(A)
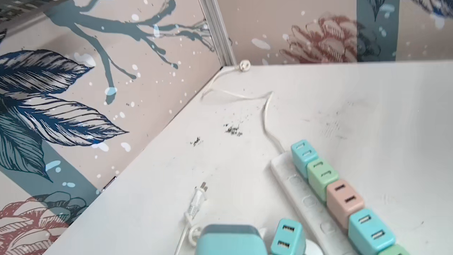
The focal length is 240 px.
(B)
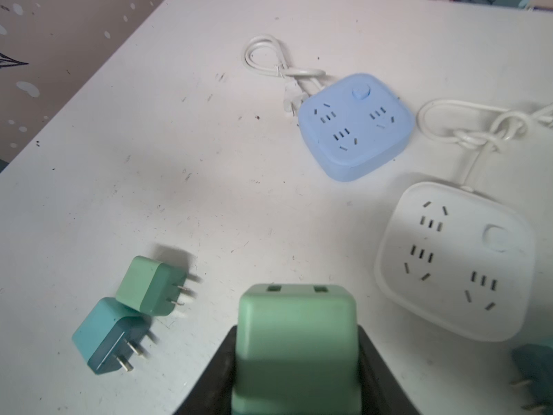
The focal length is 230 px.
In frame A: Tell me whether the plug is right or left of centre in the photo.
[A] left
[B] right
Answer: B
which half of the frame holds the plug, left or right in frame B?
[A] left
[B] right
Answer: A
